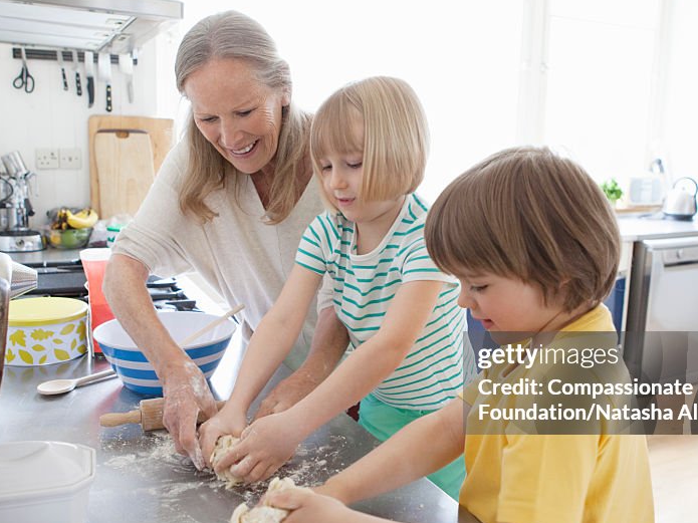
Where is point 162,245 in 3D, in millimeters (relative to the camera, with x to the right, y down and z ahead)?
(-381, -33, 1374)

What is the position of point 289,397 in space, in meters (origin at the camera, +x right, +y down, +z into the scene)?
(-0.09, 0.21, 1.06)

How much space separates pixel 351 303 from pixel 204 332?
276mm

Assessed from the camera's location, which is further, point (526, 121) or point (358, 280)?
point (526, 121)

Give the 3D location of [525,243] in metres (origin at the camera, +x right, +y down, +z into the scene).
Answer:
(0.19, -0.02, 0.71)

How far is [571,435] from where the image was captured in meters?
0.65

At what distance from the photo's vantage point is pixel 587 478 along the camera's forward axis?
0.64 meters

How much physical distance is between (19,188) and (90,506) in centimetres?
208

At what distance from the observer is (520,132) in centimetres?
371

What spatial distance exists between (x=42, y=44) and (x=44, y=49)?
0.39 metres

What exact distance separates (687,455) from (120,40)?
265 cm

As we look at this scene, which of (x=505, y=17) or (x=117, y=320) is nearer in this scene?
(x=117, y=320)

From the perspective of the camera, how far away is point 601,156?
396 centimetres

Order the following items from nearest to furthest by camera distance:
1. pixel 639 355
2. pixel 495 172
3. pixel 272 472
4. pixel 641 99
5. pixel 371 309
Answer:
pixel 495 172, pixel 272 472, pixel 371 309, pixel 639 355, pixel 641 99

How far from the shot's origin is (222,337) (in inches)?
47.5

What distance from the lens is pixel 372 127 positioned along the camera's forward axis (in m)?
1.04

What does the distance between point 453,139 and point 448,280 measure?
263cm

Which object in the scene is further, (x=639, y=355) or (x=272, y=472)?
(x=639, y=355)

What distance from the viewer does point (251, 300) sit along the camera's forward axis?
1.45 metres

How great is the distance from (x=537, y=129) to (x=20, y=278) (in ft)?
10.3

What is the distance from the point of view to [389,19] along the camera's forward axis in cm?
328

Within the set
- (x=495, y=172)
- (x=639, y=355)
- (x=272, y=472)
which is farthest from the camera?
(x=639, y=355)

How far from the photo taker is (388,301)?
3.68 feet
